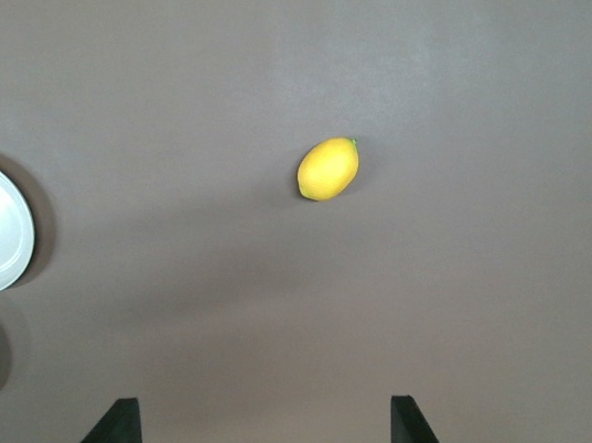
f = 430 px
the lemon at column 327, row 171 side-to-side offset relative to the gripper: right: 54 mm
Tool tip up/down in camera frame to the lemon at column 327, row 171: up
the lemon at column 327, row 171 along-axis offset from the jaw tips: 359 mm
